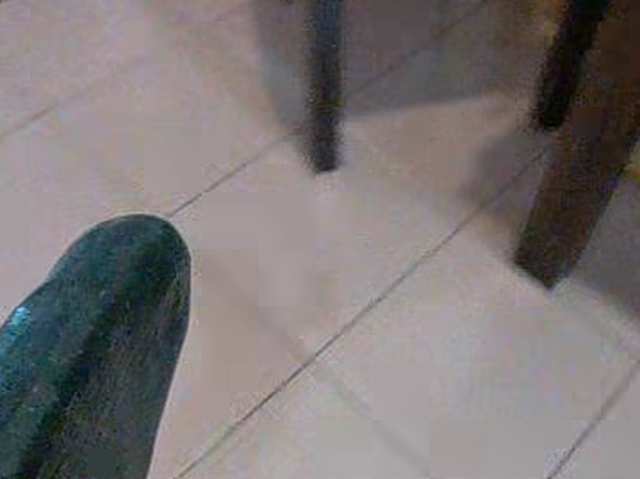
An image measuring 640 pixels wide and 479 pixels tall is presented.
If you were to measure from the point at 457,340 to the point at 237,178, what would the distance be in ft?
1.175

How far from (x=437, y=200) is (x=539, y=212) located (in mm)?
174

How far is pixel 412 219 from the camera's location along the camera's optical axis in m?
0.936

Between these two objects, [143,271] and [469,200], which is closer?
[143,271]

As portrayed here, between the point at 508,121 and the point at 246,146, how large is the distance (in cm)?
37.6

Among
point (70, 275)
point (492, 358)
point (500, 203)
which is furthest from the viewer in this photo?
point (500, 203)

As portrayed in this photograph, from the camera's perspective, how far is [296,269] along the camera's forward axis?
89.9 centimetres

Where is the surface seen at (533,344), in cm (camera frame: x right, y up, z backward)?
(25.3, -12.4, -84.2)

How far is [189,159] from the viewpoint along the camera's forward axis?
990 mm

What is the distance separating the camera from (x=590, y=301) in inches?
34.21

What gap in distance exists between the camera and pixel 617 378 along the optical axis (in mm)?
817

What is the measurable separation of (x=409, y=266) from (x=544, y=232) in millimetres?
173

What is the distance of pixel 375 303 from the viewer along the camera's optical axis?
87.4 centimetres

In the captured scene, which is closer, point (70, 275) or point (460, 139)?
point (70, 275)

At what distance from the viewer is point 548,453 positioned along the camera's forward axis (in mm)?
774

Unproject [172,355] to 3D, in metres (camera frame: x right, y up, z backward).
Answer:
(-0.019, -0.015, -0.098)

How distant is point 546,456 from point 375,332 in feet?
0.767

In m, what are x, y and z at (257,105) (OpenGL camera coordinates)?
(-0.087, 0.192, -1.045)

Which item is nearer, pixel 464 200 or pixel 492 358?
pixel 492 358

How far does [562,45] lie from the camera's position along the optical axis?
3.038 ft

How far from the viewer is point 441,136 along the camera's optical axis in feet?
3.325

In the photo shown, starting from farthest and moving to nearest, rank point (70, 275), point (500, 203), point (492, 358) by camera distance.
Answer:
1. point (500, 203)
2. point (492, 358)
3. point (70, 275)

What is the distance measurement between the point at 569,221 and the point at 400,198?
0.244 m
